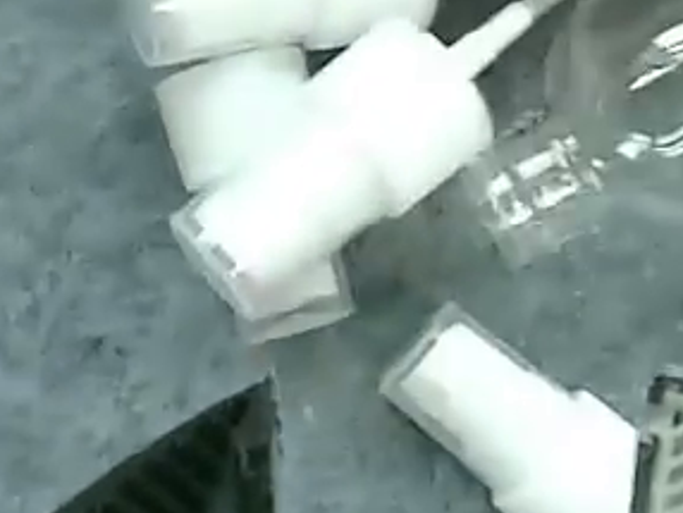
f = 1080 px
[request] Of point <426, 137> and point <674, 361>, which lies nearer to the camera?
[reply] point <426, 137>
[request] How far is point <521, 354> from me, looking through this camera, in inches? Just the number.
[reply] 7.0
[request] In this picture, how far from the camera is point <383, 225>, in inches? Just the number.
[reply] 7.0
